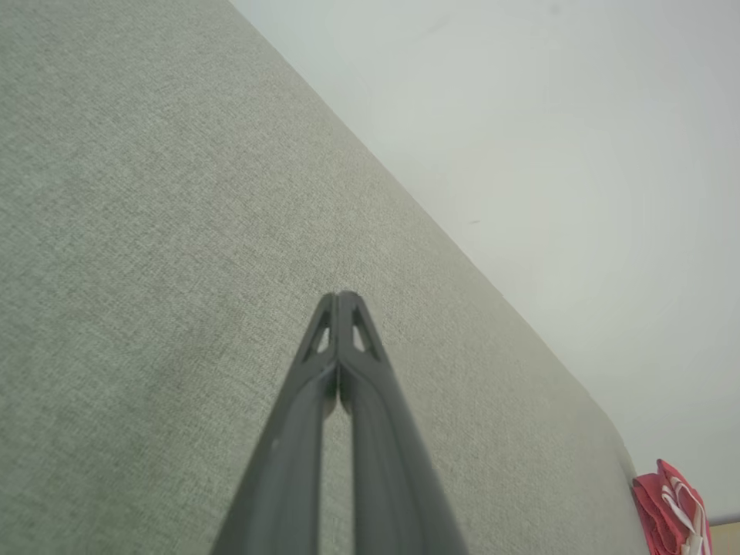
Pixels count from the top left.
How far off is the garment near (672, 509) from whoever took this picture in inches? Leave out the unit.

18.6

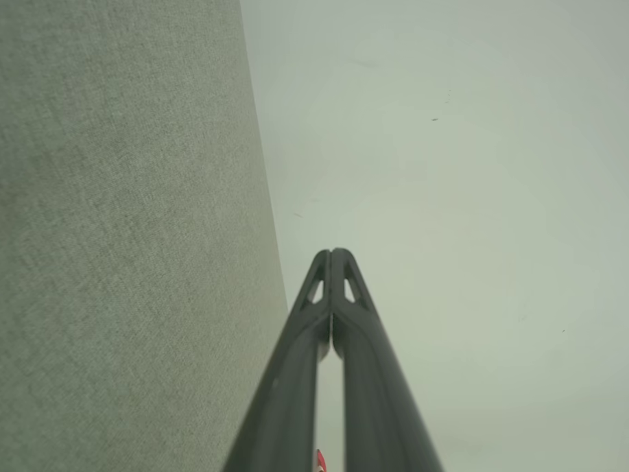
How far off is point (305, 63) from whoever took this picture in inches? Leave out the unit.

20.4

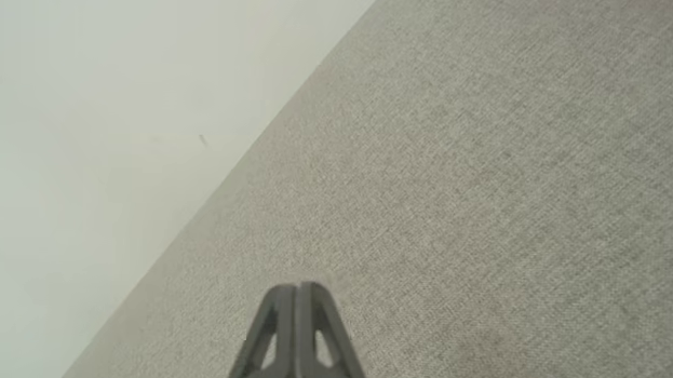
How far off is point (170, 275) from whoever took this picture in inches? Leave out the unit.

16.3

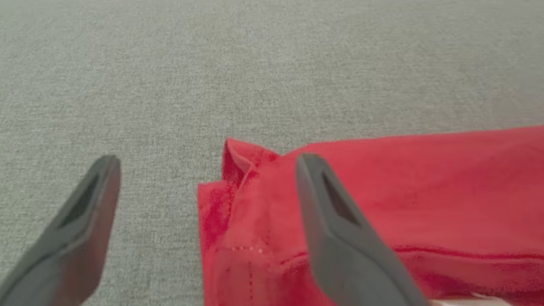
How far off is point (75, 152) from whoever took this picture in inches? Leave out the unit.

8.3

